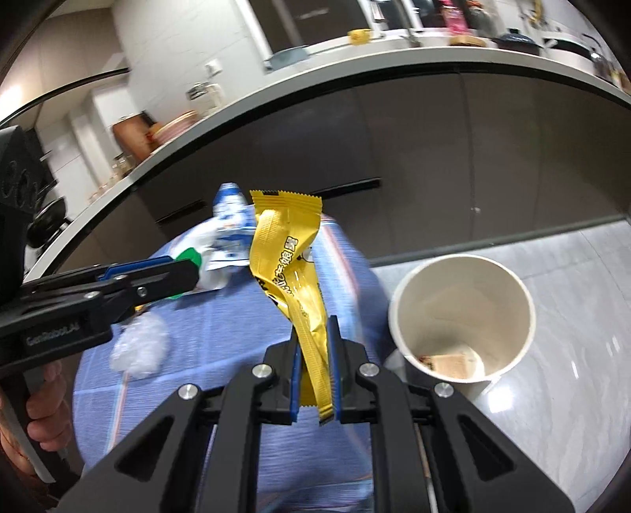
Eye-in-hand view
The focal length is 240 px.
How far does the camera sit from pixel column 155, row 126?
A: 168 cm
B: 106 cm
=> B: 106 cm
Where along the depth axis is pixel column 391, row 314, counting from the camera?
A: 19 cm
B: 45 cm
C: 29 cm
=> C: 29 cm
Between pixel column 370, row 292 and pixel column 519, row 242, how much farther out is the latter?
A: 129 cm
B: 56 cm
C: 85 cm
=> B: 56 cm
depth of pixel column 447, row 187
A: 51 cm
B: 73 cm
C: 104 cm
=> B: 73 cm
What's the z-distance of pixel column 423, row 351 from the camera?
A: 44 cm
B: 25 cm
=> A: 44 cm
Estimate depth: pixel column 303, row 131.
A: 68 cm
B: 48 cm
=> A: 68 cm
